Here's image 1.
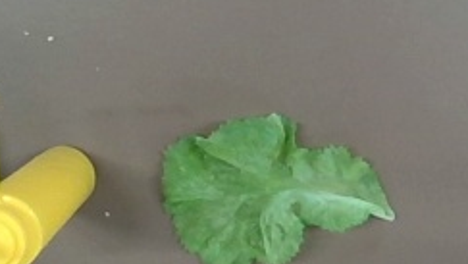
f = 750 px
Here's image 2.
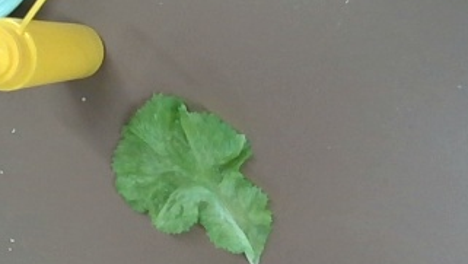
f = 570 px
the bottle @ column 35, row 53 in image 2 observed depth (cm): 36.5
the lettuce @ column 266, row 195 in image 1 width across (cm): 14.3
